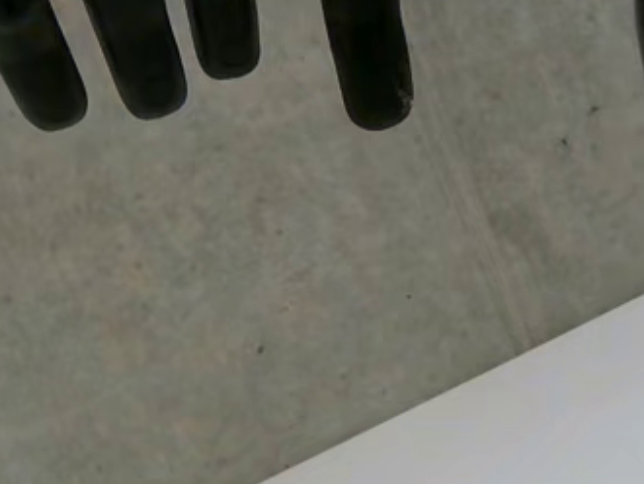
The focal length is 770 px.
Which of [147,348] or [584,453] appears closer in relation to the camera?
[584,453]

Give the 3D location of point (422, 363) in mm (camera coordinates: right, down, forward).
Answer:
(85, 104, 644)

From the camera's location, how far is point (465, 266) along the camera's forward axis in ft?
2.119

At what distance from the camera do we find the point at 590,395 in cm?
51.9

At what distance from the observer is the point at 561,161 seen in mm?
654

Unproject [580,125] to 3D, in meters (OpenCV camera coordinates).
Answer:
(0.223, -0.100, 0.655)

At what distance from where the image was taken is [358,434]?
636 millimetres

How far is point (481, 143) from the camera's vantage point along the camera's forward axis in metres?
0.643

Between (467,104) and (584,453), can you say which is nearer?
(584,453)

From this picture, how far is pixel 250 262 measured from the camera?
621 millimetres

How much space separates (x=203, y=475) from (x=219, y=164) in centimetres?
25.2

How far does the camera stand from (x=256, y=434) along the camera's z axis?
0.627 metres

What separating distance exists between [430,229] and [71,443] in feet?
1.106

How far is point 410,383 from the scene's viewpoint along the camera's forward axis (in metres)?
0.643

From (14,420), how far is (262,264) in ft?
0.749

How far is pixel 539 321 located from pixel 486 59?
22.8 centimetres

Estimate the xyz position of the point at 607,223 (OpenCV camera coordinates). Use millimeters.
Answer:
(251, -16, 662)

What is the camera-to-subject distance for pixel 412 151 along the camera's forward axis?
25.03 inches

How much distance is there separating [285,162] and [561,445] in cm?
30.3

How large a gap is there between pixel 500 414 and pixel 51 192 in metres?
0.379
